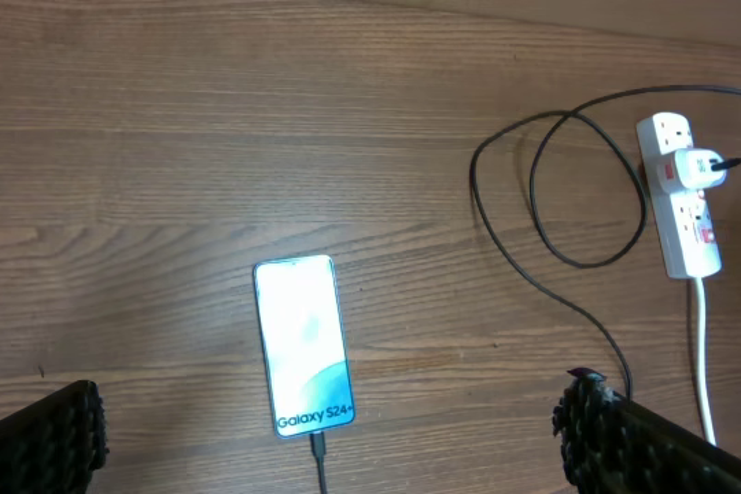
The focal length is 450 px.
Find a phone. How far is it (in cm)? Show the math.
Position in the image: (295, 281)
Endpoints: (292, 259), (316, 432)
Apparent span = √((316 - 292)² + (432 - 259)²) = 175 px
True span ≈ 15.8 cm
Depth = focal length · true span / apparent span = 450 · 15.8 / 175 = 40.6 cm
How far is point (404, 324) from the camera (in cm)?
44.7
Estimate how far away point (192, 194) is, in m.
0.42
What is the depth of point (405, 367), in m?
0.44
